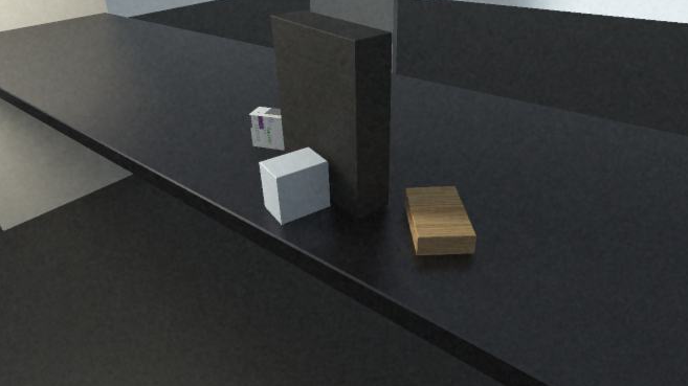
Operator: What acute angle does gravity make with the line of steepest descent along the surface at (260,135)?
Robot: 0 deg
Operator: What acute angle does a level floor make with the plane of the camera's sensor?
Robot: 57 deg
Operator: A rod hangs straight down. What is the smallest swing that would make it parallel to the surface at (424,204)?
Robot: 90 deg
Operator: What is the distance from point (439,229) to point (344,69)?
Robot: 188 millimetres
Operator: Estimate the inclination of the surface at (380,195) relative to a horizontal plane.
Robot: 90 deg
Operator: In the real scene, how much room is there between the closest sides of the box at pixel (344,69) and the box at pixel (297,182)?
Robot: 6 millimetres
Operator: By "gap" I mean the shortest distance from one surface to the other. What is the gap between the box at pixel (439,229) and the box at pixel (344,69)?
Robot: 19 millimetres
